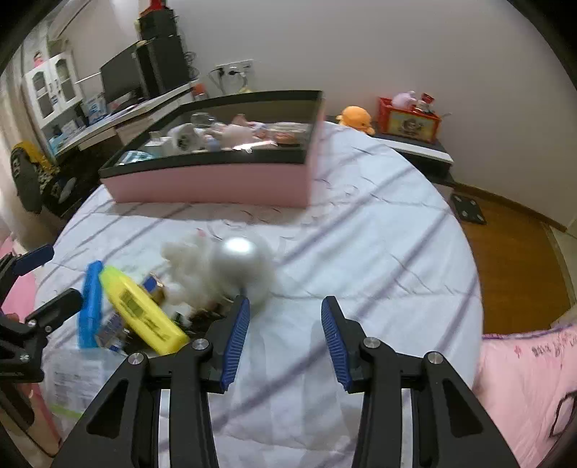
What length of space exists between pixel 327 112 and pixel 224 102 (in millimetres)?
1027

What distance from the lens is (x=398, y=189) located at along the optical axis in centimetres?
20.1

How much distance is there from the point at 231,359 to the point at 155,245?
157mm

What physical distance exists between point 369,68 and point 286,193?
1.21 m

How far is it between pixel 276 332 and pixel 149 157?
256 millimetres

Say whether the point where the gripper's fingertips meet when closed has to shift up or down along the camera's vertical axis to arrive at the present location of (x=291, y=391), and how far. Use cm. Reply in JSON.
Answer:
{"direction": "down", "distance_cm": 4.4}

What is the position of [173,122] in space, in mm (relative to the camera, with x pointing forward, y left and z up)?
(334, 207, 234)

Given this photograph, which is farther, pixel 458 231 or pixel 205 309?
pixel 458 231

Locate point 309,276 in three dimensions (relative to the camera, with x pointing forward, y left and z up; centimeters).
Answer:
(15.2, -1.7, -2.0)

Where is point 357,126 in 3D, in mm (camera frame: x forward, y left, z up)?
(896, -345, 566)

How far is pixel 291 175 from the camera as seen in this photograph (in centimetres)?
17.3

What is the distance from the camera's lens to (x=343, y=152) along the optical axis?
253 millimetres

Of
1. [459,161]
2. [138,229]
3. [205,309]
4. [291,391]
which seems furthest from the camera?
[459,161]

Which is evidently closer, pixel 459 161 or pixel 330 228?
pixel 330 228

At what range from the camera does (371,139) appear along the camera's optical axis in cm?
27.7

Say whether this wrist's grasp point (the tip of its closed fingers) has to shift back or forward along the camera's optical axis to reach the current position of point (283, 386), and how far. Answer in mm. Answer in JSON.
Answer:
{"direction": "back", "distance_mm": 22}

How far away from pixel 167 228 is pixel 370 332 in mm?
198

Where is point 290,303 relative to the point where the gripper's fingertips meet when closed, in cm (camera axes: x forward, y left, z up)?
(1.1, -0.3, 0.0)

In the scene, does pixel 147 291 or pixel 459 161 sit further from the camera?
pixel 459 161

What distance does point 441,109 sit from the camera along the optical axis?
87.5 centimetres

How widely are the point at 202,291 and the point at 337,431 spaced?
11.3 cm

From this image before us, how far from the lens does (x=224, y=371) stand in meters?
0.07

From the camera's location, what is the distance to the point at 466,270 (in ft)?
0.45

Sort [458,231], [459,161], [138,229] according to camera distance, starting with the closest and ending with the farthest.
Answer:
[458,231], [138,229], [459,161]

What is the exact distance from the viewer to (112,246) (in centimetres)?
19.2

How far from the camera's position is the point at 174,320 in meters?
0.14

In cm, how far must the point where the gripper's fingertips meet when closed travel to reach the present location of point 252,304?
2.2
